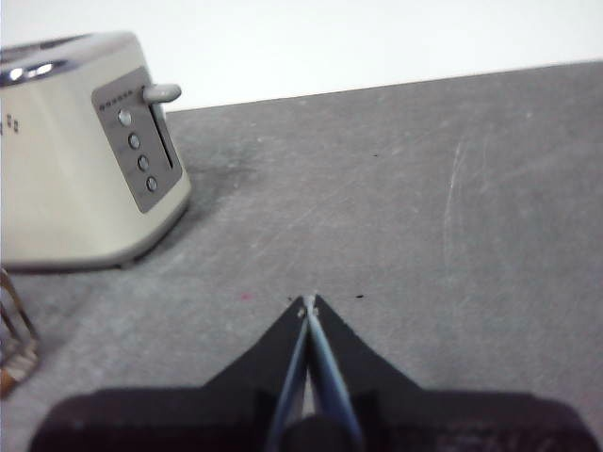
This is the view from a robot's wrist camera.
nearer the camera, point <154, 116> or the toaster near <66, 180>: the toaster near <66, 180>
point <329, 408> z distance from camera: 3.8 inches
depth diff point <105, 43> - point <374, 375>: 10.5 inches
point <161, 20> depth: 28.7 inches
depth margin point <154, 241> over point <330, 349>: 12.0 inches
